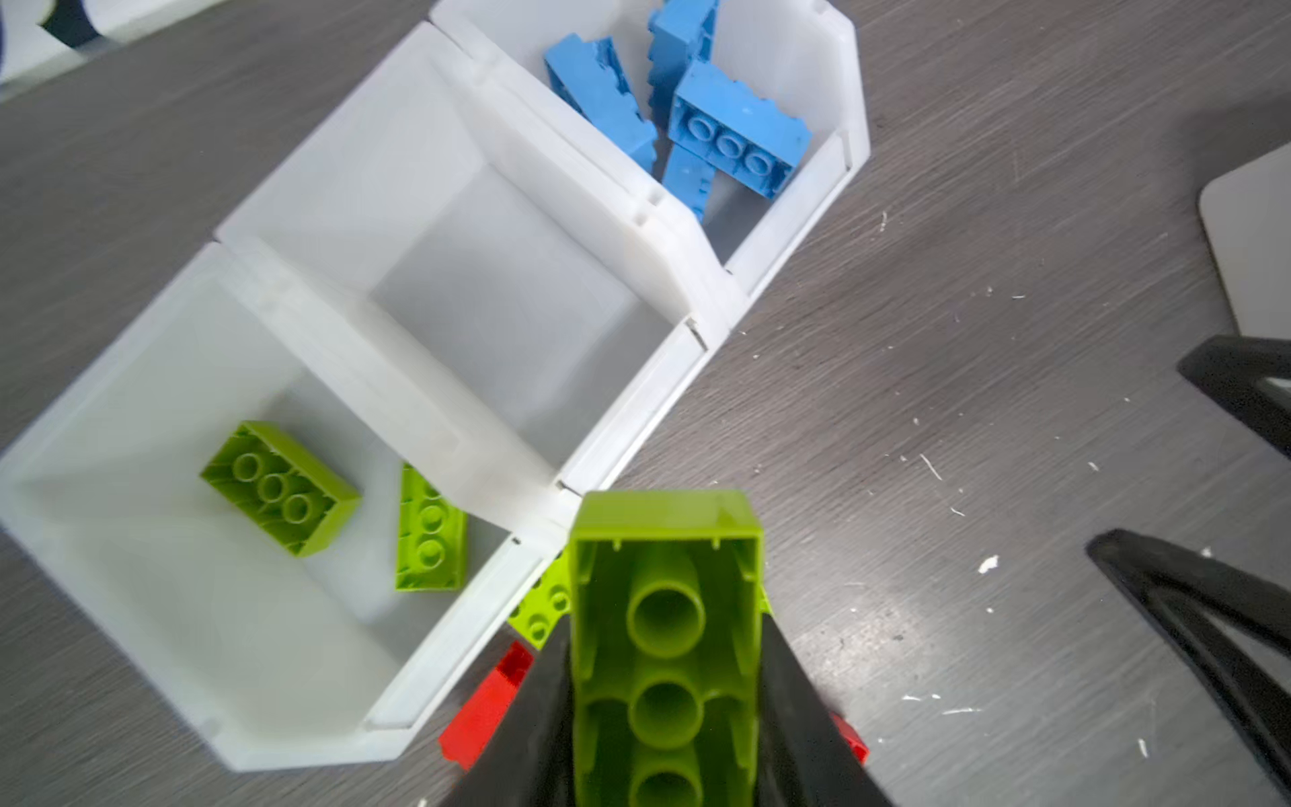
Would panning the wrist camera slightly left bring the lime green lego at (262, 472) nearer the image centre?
Yes
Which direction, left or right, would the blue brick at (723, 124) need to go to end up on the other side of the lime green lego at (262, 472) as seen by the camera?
Left
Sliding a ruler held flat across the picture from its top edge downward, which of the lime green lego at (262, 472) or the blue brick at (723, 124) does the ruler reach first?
The blue brick
